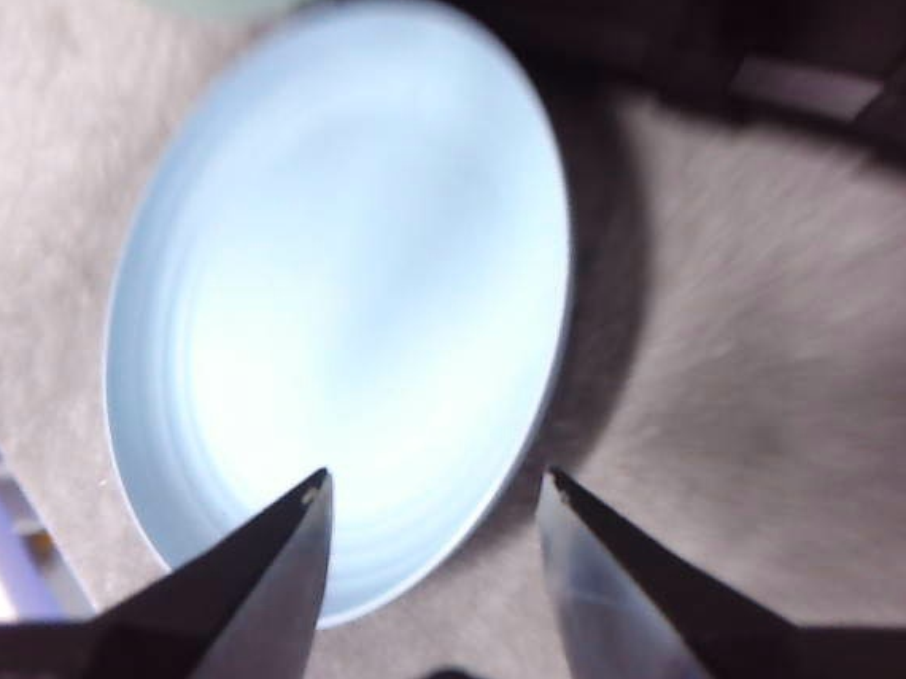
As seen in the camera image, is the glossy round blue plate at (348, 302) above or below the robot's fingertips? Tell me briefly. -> The glossy round blue plate at (348, 302) appears above the robot's fingertips in the camera image.
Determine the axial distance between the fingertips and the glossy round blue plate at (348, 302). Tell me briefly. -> Approx. 4.8in.
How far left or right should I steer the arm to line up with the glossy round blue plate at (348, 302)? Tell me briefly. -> Around 1.2in left.
